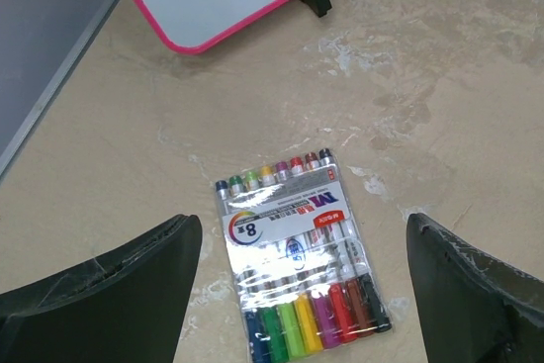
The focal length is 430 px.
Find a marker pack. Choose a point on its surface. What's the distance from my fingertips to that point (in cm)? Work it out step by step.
Where the fingertips would meet: at (301, 224), depth ≈ 14.8 cm
Marker pack: at (310, 301), depth ≈ 30.0 cm
Forward = object depth - fingertip depth = 30.0 - 14.8 = 15.2 cm
Right of the fingertips ≈ -0.2 cm
Down from the fingertips ≈ 8.0 cm
Straight-line distance = √(forward² + right² + down²) = √(15.2² + (-0.2)² + 8.0²) = 17.2 cm
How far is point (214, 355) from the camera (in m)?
0.303
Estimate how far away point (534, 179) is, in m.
0.332
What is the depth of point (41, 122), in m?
0.384
